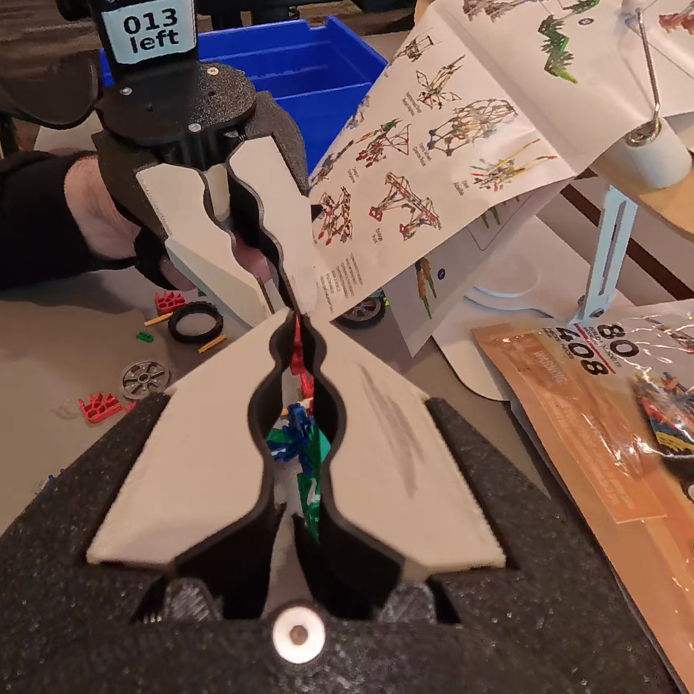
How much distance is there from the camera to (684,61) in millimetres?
209

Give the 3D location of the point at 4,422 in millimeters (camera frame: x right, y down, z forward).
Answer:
(-248, 55, 283)

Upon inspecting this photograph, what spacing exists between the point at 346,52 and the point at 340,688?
1.978 feet

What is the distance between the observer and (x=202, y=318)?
1.168ft

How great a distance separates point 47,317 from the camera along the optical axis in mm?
348

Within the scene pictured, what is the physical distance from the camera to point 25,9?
3364 millimetres

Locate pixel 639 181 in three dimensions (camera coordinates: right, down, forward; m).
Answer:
(0.126, -0.072, 0.206)

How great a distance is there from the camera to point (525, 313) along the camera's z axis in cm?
37.0

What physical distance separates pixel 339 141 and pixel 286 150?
12.4 centimetres

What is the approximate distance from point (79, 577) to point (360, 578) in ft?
0.14

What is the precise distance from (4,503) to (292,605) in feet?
0.63

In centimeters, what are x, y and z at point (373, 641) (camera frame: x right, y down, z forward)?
(0.3, 3.5, 5.0)

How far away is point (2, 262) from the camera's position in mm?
336

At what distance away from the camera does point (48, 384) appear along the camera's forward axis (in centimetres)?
30.5

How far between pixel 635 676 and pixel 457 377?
0.28 meters

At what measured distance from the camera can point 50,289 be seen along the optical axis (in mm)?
371

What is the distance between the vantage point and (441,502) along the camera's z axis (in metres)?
0.07

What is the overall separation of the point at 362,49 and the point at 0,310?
45.1 centimetres
